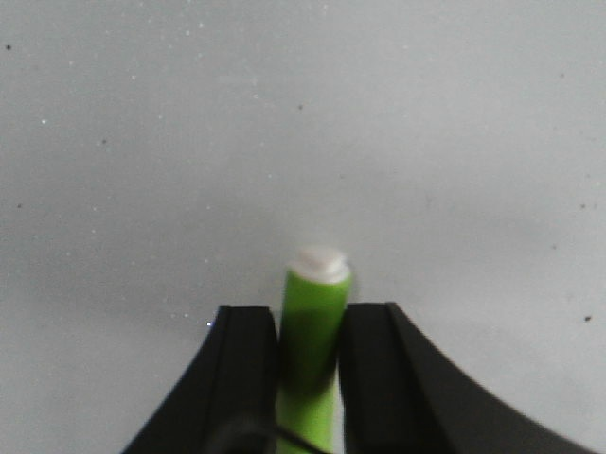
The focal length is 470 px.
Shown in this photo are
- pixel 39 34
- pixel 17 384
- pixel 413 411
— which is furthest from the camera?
pixel 17 384

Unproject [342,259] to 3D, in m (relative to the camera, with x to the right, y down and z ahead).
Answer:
(0.011, 0.011, 0.119)

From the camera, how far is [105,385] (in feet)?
0.436

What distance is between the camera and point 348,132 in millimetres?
119

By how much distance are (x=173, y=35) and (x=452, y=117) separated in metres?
0.072

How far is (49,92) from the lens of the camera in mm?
115

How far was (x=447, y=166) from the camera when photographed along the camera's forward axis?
4.78 inches

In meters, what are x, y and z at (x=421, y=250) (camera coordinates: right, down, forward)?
(0.033, 0.009, 0.126)

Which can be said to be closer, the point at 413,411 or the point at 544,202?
the point at 413,411

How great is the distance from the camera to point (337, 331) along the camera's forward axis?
108mm

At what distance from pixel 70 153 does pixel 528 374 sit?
0.456 feet

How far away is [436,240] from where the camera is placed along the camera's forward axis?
126 millimetres

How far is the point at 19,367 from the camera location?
13.1cm

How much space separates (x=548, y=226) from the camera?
12.5cm

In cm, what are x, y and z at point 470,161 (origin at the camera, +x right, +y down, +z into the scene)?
(4.4, -1.4, 12.1)

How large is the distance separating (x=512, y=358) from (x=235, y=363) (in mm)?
86

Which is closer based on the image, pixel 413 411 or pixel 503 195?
pixel 413 411

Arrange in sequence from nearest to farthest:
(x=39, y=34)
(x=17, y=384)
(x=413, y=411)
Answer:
(x=413, y=411) < (x=39, y=34) < (x=17, y=384)

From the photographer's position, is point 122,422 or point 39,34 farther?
point 122,422

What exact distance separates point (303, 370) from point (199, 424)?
0.038 meters

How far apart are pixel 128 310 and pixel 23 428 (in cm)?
4.9

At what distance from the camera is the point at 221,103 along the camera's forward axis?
117 mm

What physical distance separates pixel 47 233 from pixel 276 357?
0.069 m
